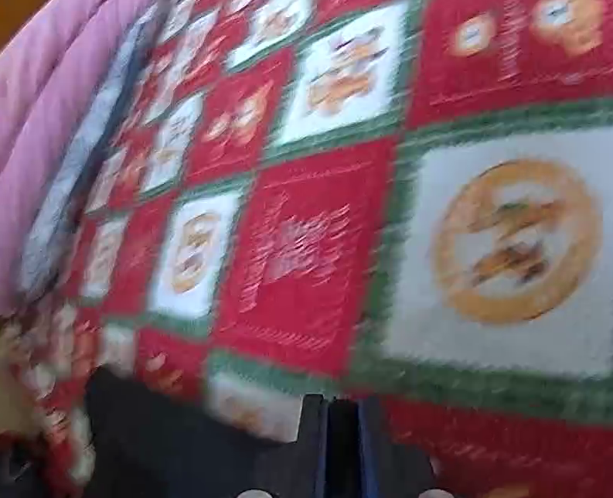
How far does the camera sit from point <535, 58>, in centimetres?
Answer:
16.1
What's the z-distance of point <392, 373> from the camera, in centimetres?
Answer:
16.2
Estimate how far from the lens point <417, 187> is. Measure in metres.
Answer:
0.184
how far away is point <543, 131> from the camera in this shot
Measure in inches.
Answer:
5.9
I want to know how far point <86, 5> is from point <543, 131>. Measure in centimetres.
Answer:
67.9
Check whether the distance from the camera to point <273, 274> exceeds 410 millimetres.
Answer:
No.
